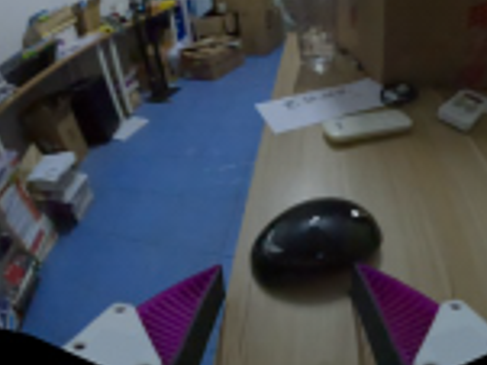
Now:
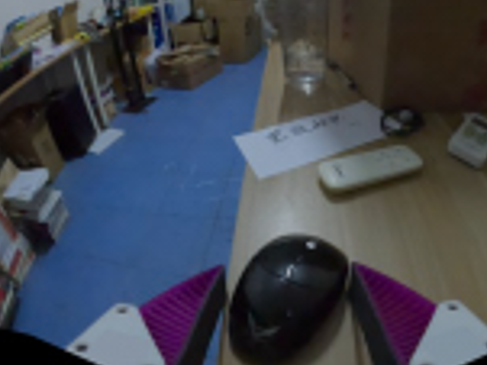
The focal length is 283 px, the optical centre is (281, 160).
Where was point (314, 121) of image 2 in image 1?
[323, 93]
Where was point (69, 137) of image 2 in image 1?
[94, 125]
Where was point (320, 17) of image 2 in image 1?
[329, 7]
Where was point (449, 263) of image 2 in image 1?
[431, 198]
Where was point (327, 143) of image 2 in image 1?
[333, 109]
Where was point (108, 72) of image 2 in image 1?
[131, 63]
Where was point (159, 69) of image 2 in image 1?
[182, 60]
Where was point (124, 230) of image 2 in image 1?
[148, 211]
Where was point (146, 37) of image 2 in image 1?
[169, 30]
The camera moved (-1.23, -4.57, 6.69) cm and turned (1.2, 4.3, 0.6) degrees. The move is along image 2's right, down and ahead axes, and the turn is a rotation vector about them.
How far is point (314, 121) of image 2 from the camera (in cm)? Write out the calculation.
In image 1: (323, 93)
Lens distortion: small
Corrected for the turn = (323, 93) rotated by (-1.2, -4.3, -0.6) degrees = (301, 99)
Shift in y = 99 - 121 = -22 px
Pixels from centre = 99 - 160 = -61 px
Depth = (focal length * move down - pixels from centre * move ahead) / shift = (283 * (-4.57) - (-61) * 6.69) / (-22) = (-1293.31 - (-408.09)) / (-22) = -885.22 / (-22) = 40.2 cm
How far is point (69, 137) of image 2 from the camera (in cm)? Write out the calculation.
In image 1: (94, 125)
Lens distortion: too large to triangulate
Depth by eye ≈ 155.4 cm
